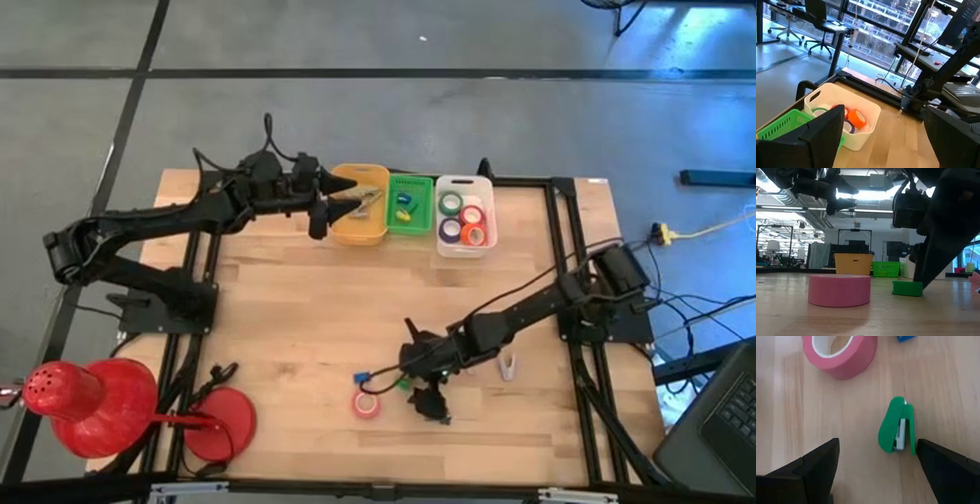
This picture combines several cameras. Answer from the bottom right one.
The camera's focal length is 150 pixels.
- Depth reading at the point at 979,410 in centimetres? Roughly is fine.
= 9
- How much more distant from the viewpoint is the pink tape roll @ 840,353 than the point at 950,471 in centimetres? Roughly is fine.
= 3
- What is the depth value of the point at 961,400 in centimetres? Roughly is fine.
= 9
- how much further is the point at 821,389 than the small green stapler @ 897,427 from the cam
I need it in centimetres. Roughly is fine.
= 4
